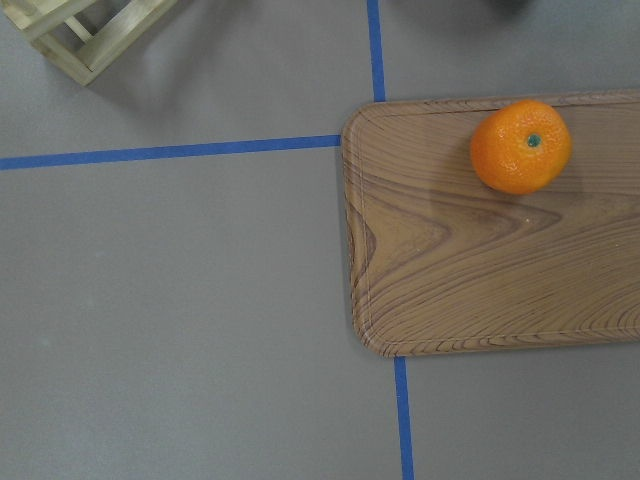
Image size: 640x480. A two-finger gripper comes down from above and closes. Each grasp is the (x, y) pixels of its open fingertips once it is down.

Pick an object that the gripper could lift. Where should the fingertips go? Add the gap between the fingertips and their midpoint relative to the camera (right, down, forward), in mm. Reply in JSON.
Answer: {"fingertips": [[489, 100], [538, 202]], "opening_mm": 90, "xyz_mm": [154, -73, 371]}

